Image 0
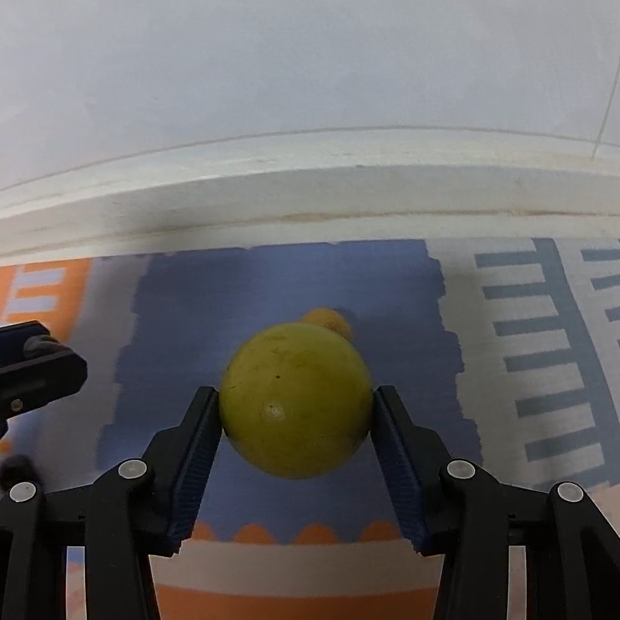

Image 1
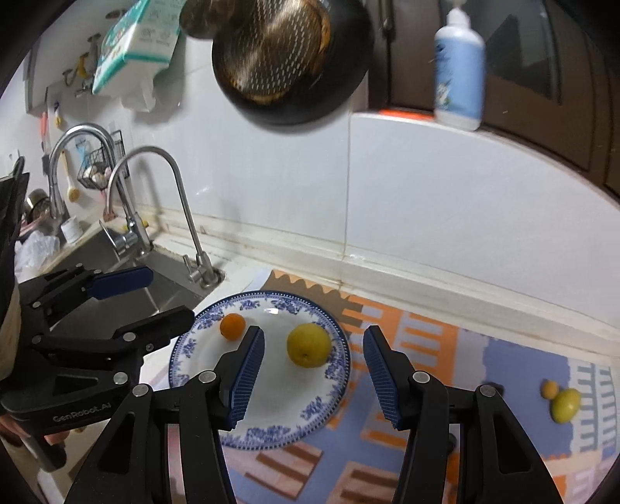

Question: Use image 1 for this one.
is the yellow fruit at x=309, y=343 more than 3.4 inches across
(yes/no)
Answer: No.

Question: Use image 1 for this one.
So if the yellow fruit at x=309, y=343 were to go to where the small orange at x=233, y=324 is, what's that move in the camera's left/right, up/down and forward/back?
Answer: 3.7 inches to the left, then 0.3 inches up, then 1.6 inches forward.

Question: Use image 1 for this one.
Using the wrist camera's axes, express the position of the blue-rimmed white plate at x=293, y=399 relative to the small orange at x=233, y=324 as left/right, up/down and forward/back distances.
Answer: 3.1 inches to the right, then 2.7 inches down, then 2.3 inches back.

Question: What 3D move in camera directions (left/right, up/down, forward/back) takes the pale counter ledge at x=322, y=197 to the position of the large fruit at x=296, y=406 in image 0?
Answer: 0.7 inches to the left, then 3.7 inches down, then 6.5 inches back.

